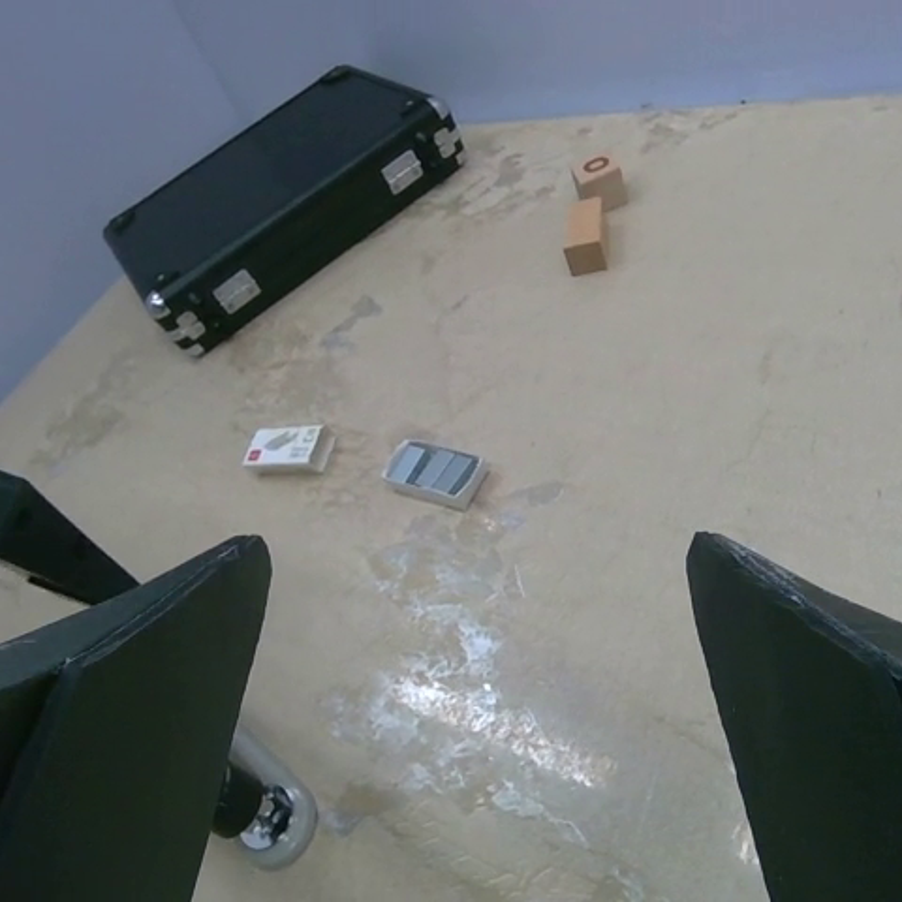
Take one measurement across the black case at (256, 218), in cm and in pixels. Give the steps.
Real span ~ 28.6 cm
Edges: (141, 297), (435, 98)
Span in pixels = sqrt((435 - 141)**2 + (297 - 98)**2) = 355 px
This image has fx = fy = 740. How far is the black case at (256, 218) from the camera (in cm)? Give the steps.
Distance from the camera = focal length * real span / span in pixels = 740 * 28.6 / 355 = 59.6 cm
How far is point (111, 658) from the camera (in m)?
0.088
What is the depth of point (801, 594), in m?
0.107
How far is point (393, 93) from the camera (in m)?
0.640
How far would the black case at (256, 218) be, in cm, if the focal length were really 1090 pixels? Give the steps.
Distance from the camera = focal length * real span / span in pixels = 1090 * 28.6 / 355 = 87.8 cm
